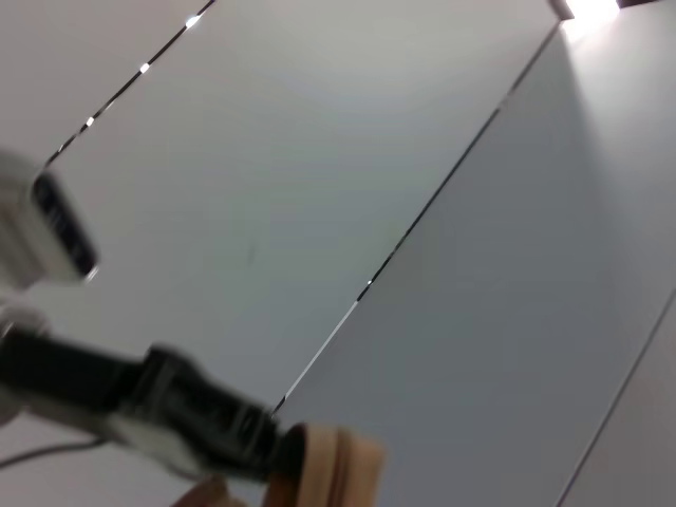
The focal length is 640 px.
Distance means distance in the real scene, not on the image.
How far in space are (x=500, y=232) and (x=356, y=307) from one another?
216 mm

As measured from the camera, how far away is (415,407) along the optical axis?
70.0 centimetres

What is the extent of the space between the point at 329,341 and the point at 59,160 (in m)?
0.394

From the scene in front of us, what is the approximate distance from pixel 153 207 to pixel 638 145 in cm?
56.0

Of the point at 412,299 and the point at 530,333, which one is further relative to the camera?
the point at 412,299

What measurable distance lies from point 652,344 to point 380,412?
0.293m

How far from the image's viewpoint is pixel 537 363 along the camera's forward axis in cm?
64.0

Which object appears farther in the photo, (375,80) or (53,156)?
(375,80)

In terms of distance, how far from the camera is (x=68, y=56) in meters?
0.685

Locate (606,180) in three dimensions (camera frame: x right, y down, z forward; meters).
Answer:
(0.298, -0.086, 0.735)

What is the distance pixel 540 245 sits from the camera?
28.80 inches

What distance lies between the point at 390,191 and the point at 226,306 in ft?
0.904

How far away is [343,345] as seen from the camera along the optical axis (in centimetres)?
83.1

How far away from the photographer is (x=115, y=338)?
28.89 inches

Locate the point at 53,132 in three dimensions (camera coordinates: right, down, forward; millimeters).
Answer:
(-309, -130, 683)

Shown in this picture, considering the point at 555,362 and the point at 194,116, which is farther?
the point at 194,116

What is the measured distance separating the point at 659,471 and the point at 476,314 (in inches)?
10.06

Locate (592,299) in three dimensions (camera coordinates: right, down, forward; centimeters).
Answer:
(24.8, 4.4, 64.6)

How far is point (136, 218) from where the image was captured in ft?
2.400

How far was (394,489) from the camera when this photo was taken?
65.4 cm

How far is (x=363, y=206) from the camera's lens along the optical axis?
0.868m
